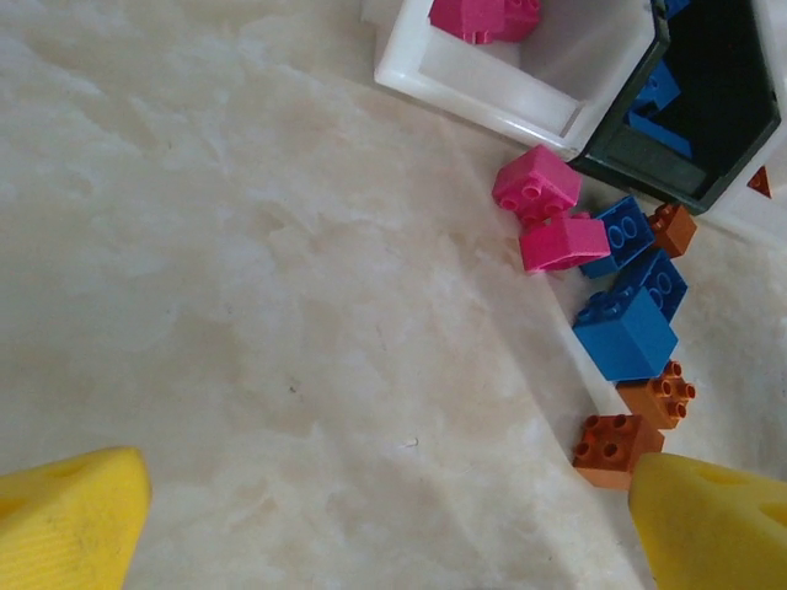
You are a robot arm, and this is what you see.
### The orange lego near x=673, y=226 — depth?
0.289 metres.

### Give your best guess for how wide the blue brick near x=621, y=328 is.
0.044 metres.

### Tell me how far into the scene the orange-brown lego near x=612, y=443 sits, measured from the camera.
0.231 metres.

